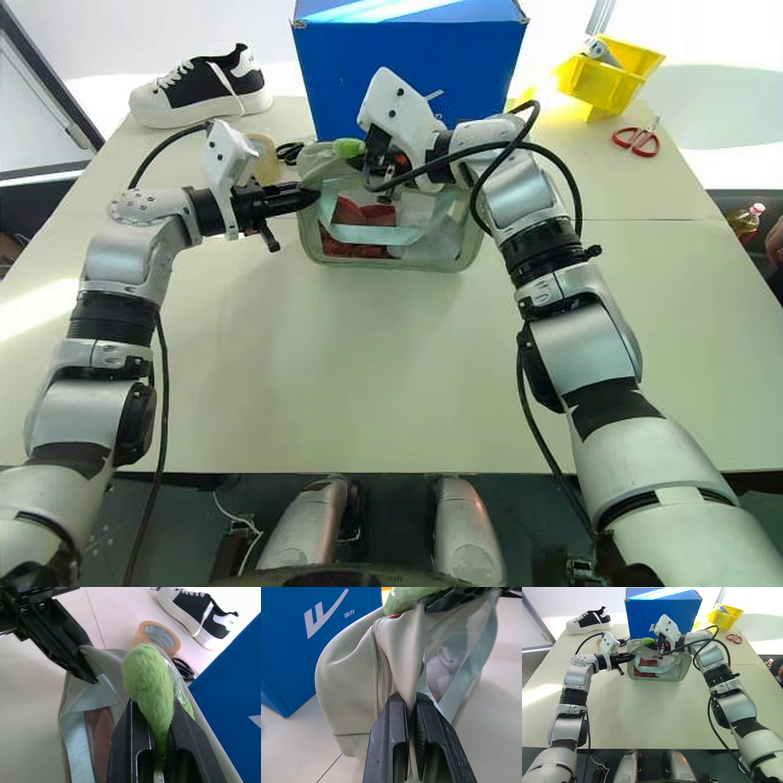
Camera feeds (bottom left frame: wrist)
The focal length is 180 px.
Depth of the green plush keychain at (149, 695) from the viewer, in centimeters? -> Estimated at 6.4 cm.
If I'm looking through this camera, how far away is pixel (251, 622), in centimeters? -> About 22.3 cm from the camera.
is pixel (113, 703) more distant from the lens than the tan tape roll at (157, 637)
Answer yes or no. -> no
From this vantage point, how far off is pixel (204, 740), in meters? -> About 0.059 m.
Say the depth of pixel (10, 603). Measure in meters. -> Roughly 0.125 m from the viewpoint.
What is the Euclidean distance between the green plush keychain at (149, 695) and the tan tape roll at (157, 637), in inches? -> Somewhere around 13.8 in.
